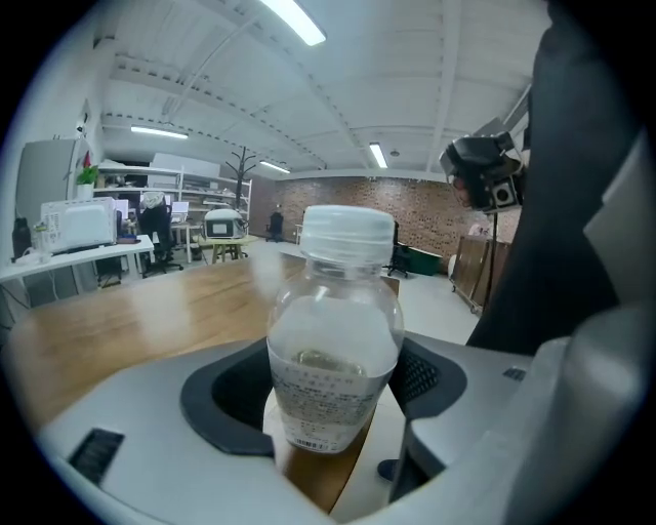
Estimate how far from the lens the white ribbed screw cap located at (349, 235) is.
Approximately 0.05 meters.
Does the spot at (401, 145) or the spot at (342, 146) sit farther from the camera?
The spot at (342, 146), it's more distant.
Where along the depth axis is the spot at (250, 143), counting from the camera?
I'd estimate 3.29 meters.
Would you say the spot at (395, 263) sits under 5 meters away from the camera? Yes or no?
yes
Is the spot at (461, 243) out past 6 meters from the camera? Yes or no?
no
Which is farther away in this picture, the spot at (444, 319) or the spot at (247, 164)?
The spot at (247, 164), by depth.
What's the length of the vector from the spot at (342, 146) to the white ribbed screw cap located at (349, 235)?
They're about 4.50 meters apart.
